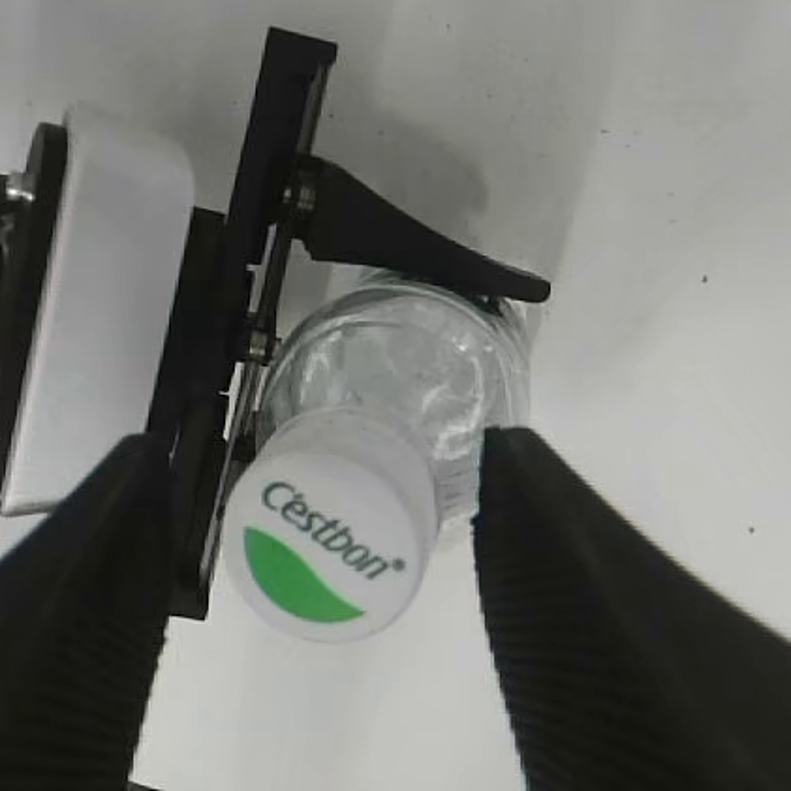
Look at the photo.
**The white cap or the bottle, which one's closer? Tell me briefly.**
The white cap is nearer the lens.

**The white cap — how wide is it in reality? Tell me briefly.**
Approximately 0.029 metres.

